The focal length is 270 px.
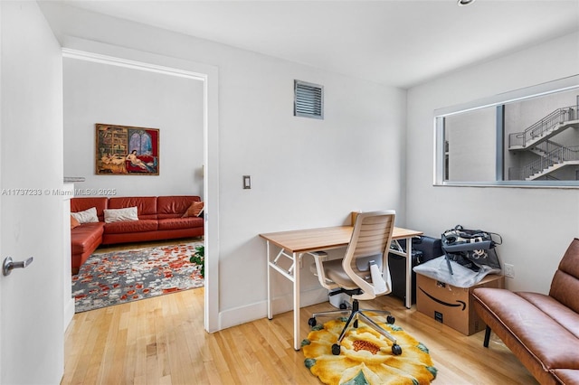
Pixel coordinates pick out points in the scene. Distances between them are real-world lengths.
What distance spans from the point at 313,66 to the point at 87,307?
324 cm

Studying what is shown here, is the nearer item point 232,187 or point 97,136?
point 232,187

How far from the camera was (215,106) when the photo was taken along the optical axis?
221 cm

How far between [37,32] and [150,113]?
5018 millimetres

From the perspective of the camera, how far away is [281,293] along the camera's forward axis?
2566 millimetres

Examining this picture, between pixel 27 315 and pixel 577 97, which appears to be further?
pixel 577 97

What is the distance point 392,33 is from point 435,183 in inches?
70.0

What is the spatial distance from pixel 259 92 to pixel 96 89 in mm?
4796

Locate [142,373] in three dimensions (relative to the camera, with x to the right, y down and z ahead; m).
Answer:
(-0.94, 1.16, 1.72)

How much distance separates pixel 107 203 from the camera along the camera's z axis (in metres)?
5.29

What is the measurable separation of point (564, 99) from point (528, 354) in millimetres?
2028

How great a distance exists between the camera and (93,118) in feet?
17.6

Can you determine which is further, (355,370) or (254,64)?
(254,64)

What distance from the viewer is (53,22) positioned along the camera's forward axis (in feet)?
5.61

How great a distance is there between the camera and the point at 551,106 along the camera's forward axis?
2250mm

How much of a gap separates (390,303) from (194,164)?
17.2 feet

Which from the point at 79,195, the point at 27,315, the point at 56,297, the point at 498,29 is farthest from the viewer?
the point at 79,195

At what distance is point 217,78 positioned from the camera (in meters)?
2.21

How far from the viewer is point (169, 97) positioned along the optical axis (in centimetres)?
601

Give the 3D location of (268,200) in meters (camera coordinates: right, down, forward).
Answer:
(-0.20, 0.07, 2.51)

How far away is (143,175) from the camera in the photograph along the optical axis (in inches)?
230

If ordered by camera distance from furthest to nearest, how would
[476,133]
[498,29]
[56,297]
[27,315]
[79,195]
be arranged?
[79,195], [476,133], [498,29], [56,297], [27,315]

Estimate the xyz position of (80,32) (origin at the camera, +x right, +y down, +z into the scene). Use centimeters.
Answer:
(-139, -107, 178)
